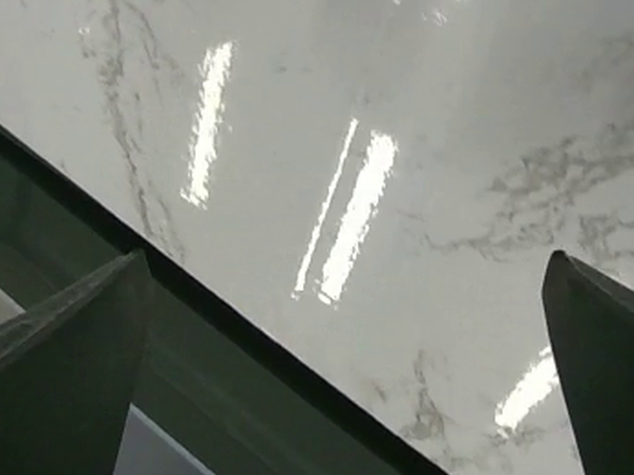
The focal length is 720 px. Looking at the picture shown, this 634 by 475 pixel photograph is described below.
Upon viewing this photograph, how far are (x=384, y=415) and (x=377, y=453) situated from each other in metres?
0.024

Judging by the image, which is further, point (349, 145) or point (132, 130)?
point (132, 130)

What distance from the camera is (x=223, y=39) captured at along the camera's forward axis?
23.0 cm

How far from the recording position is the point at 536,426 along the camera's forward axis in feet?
0.797

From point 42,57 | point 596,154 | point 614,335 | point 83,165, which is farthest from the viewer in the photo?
point 83,165

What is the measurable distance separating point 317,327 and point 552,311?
0.489 ft

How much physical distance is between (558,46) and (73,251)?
0.273 meters

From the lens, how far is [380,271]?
246mm

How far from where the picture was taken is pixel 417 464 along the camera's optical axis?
29.9cm

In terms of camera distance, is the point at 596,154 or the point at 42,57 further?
the point at 42,57

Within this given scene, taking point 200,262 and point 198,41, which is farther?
point 200,262

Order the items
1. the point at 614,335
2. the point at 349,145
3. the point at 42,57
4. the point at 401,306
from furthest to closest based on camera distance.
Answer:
the point at 42,57, the point at 401,306, the point at 349,145, the point at 614,335

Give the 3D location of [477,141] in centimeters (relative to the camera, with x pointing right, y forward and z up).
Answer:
(4.5, 19.5, 2.7)

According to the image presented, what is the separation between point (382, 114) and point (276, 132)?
4.5cm

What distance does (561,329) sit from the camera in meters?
0.139

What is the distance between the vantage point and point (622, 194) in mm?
178

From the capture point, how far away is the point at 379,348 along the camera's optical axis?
0.885 feet

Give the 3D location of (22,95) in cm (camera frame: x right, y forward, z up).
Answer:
(-13.2, 32.3, 6.4)

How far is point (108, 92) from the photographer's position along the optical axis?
0.283 meters

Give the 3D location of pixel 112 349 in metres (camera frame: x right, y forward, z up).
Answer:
(-0.037, 0.132, -0.020)

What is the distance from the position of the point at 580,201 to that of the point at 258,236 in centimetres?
12.9

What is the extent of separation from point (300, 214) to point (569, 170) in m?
0.102

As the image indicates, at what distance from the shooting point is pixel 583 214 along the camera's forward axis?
18.8cm
